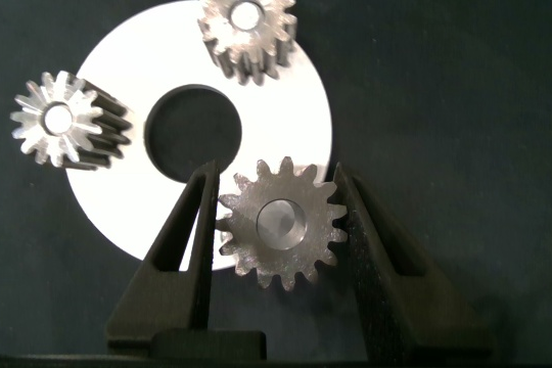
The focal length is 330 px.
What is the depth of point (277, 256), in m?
0.105
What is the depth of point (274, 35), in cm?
14.3
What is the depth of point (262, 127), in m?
0.171
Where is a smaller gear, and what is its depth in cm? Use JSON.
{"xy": [70, 117], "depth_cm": 14.4}
